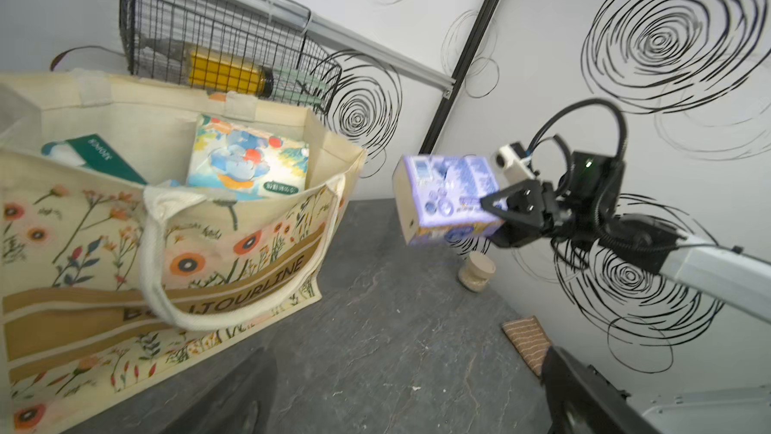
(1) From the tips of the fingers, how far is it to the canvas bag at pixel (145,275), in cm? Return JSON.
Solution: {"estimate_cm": 24.1}
